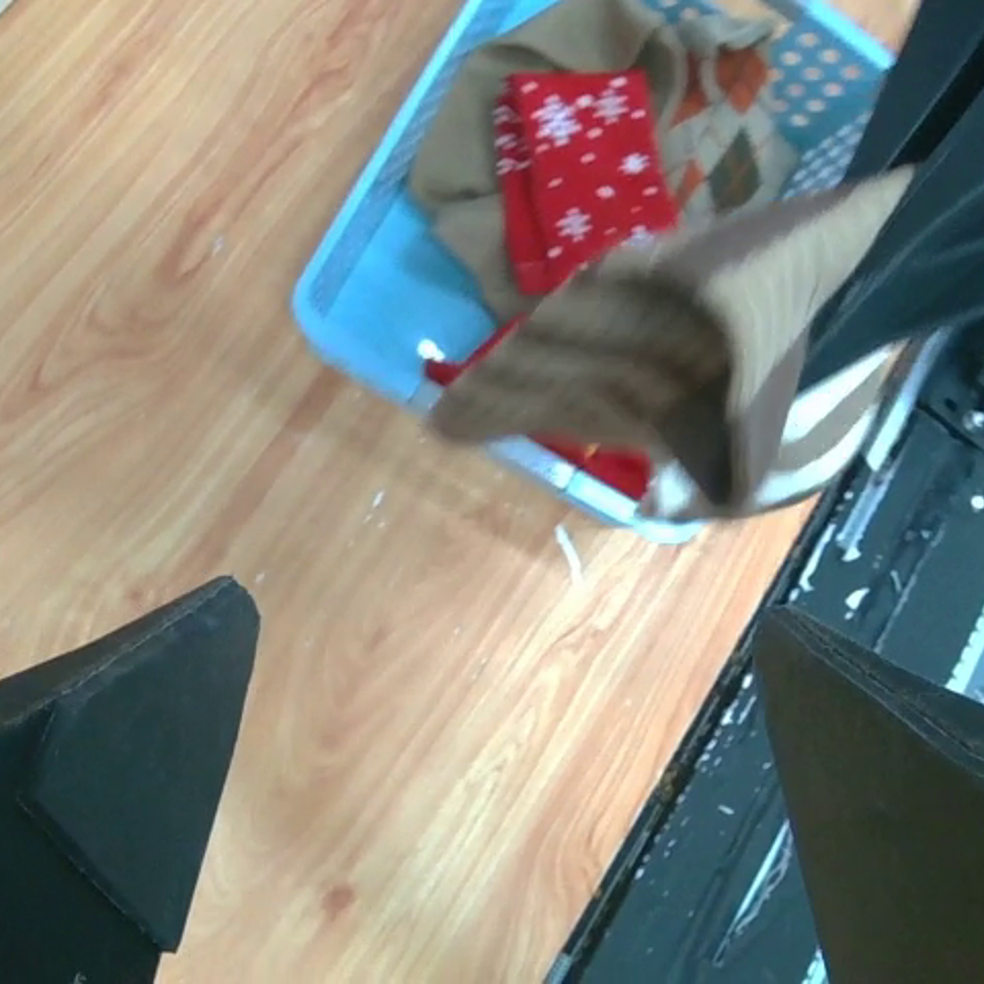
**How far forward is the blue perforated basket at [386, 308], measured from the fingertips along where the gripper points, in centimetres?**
29.1 centimetres.

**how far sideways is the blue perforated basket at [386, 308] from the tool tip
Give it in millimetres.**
Left: 65 millimetres.

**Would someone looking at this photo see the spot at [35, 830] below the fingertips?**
Yes.

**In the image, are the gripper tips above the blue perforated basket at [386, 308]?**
No.

